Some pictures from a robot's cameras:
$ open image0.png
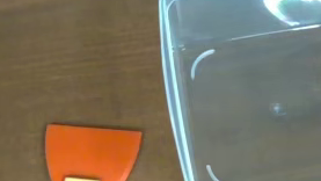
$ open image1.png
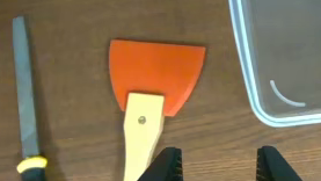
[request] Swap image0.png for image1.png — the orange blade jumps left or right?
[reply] right
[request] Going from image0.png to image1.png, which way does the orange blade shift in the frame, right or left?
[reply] right
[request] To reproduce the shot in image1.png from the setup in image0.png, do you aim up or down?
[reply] down
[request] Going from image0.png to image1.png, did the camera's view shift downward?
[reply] yes
